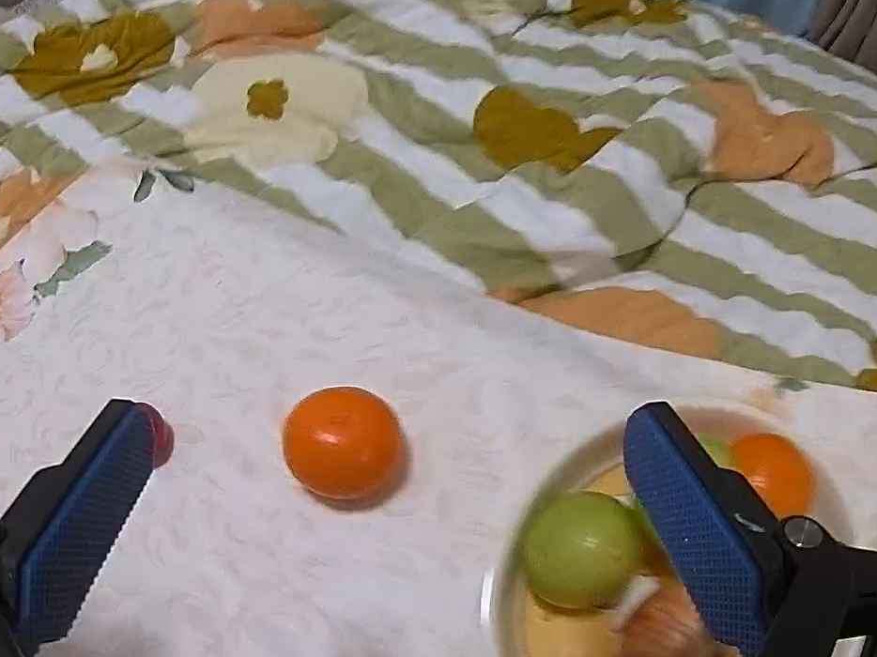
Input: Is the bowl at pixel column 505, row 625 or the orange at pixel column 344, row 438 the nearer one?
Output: bowl
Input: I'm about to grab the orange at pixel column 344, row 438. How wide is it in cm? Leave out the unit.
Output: 5.8
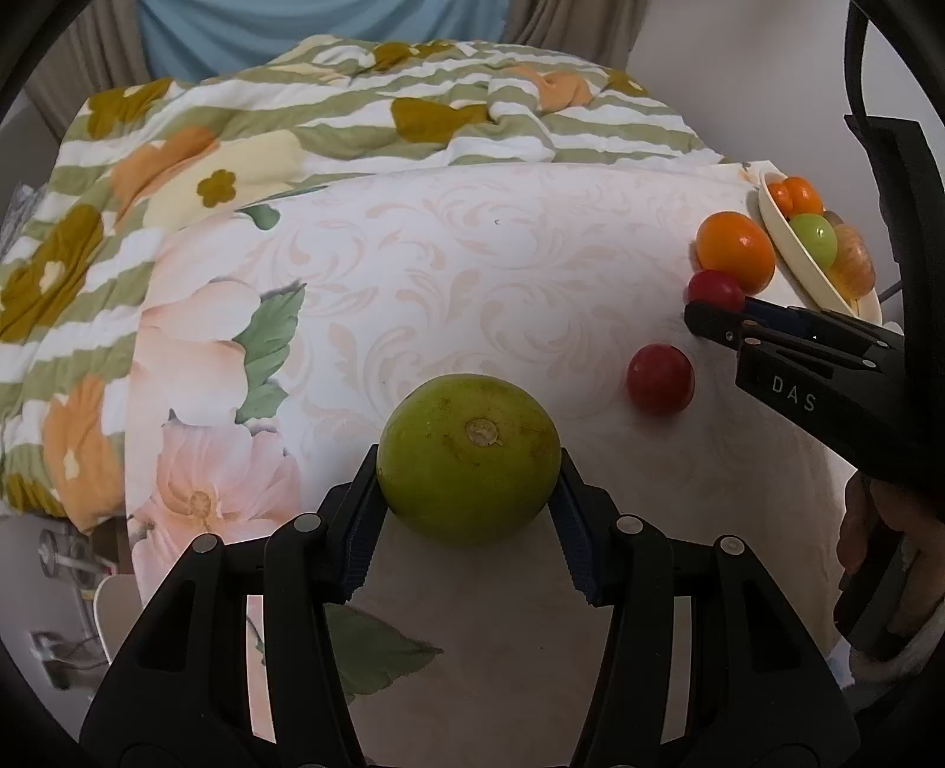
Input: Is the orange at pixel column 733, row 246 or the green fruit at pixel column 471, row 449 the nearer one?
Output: green fruit
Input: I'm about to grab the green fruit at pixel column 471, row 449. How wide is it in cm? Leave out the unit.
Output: 4.6
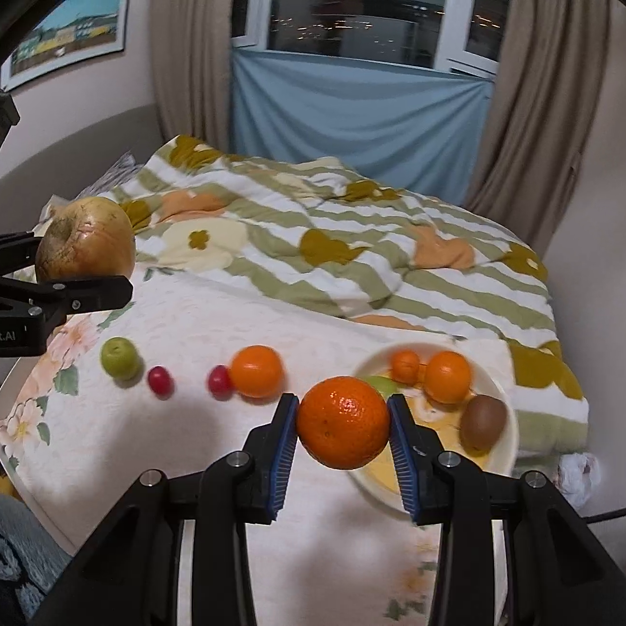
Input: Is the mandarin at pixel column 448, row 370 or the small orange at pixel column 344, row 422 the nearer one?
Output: small orange
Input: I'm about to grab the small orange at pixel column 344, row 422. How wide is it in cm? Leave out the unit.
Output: 3.5
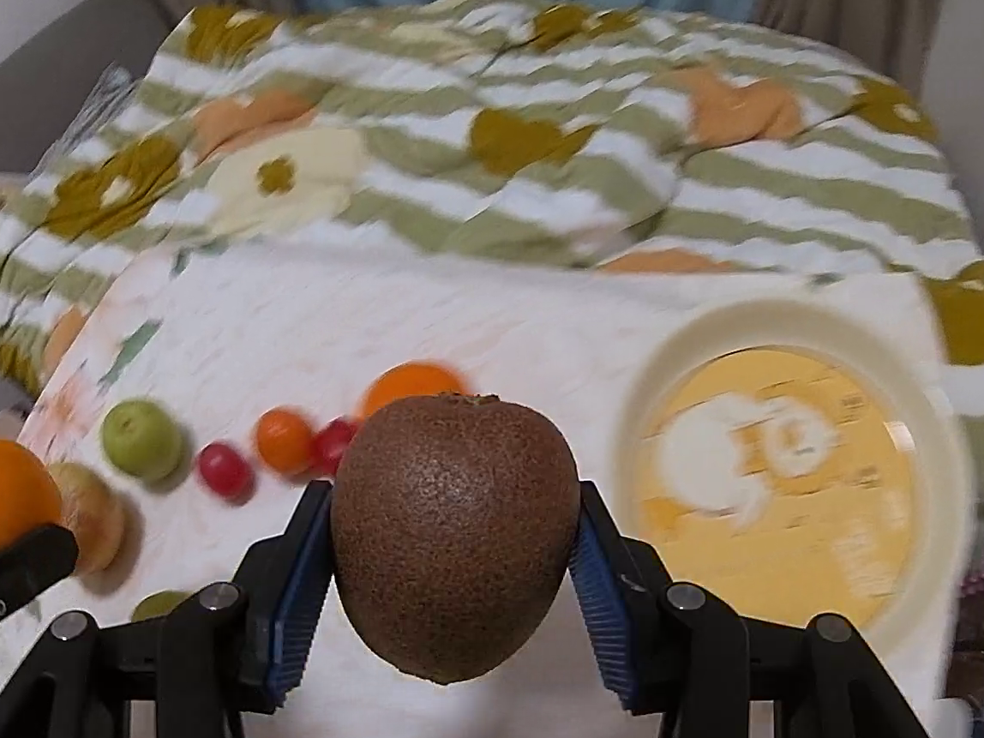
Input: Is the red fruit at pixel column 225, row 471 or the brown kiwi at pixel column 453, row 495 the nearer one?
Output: brown kiwi
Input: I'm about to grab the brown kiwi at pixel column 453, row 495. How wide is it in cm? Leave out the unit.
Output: 4.9
